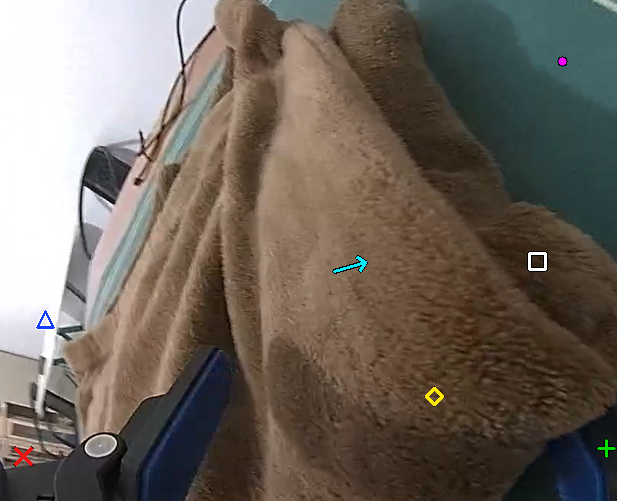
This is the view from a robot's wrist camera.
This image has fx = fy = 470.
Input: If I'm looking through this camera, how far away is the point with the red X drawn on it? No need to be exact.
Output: Seen from the camera, the point with the red X drawn on it lies at a depth of 338 centimetres.
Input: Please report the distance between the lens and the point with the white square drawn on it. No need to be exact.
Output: The distance between the camera and the point with the white square drawn on it comes out to 9 centimetres.
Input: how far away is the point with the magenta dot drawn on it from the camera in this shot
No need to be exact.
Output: Relative to the camera, the point with the magenta dot drawn on it sits at a depth of 13 centimetres.
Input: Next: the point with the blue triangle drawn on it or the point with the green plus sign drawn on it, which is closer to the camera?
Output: Weighing the point with the blue triangle drawn on it against the point with the green plus sign drawn on it for camera distance, the nearer is the point with the green plus sign drawn on it.
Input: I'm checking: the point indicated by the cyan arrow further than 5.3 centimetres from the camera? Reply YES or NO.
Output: YES.
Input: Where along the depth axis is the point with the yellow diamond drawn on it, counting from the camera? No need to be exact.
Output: The point with the yellow diamond drawn on it appears at a camera distance of 8 centimetres.
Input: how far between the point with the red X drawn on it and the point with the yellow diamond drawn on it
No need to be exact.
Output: Taking depth into account, the point with the red X drawn on it and the point with the yellow diamond drawn on it are 463 centimetres apart.
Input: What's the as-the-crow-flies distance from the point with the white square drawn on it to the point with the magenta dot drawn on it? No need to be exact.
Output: The distance of the point with the white square drawn on it from the point with the magenta dot drawn on it is about 9 centimetres.
